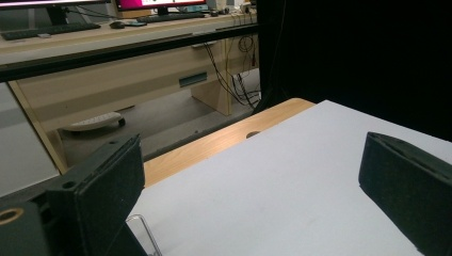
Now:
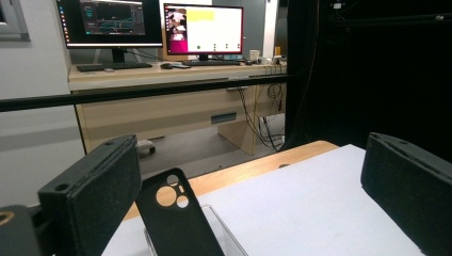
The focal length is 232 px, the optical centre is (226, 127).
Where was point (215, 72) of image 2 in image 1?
[176, 27]
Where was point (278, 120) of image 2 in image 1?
[253, 75]
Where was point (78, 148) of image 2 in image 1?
[28, 133]
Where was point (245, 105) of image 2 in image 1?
[215, 62]
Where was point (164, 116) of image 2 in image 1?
[124, 85]
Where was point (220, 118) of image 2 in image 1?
[189, 81]
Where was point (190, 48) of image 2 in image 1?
[144, 1]
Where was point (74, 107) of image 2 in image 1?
[6, 85]
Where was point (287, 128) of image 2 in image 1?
[262, 85]
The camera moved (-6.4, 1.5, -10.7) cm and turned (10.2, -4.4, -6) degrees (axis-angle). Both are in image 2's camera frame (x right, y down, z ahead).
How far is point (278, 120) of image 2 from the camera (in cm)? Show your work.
Match in image 1: (253, 75)
Lens distortion: small
With the camera's turn undone = (253, 75) rotated by (-10.2, 4.4, 6) degrees = (274, 121)
Shift in x = 274 - 278 = -4 px, too small to triangulate
Estimated depth ≈ 235.6 cm
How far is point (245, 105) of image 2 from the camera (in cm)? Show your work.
Match in image 1: (215, 62)
Lens distortion: small
With the camera's turn undone = (215, 62) rotated by (-10.2, 4.4, 6) degrees = (237, 105)
Shift in x = 237 - 245 = -8 px, too small to triangulate
Estimated depth ≈ 179.9 cm
